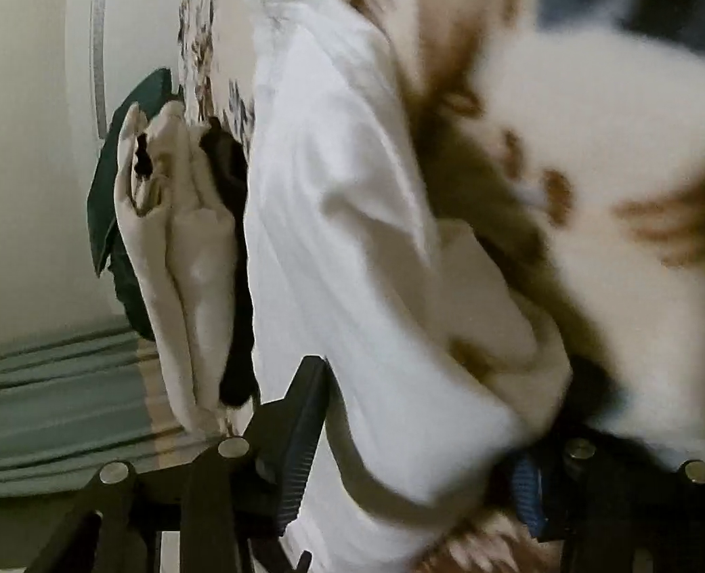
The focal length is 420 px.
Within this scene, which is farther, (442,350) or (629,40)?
(442,350)

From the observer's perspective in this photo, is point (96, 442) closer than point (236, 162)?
No

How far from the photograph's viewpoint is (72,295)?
1.827m

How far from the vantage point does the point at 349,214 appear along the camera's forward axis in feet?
0.317

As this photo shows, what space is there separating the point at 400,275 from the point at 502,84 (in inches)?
1.90

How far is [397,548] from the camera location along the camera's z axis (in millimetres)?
132

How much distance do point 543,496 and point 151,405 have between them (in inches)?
87.70

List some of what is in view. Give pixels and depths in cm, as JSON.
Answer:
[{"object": "patterned bedspread", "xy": [644, 125], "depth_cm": 5.5}]

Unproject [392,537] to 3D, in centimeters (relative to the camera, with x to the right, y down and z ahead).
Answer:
(1.1, 8.5, 12.4)

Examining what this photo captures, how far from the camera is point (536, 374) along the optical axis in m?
0.080

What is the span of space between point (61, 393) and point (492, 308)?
96.38 inches

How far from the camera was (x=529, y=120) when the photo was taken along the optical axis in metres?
0.078

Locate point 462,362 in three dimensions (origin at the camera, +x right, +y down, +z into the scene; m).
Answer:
(0.022, 0.016, 0.083)

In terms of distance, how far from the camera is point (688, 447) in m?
0.059

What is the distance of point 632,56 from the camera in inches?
2.05

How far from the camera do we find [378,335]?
89mm

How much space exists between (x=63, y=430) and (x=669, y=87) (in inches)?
94.59

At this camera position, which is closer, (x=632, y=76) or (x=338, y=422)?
(x=632, y=76)
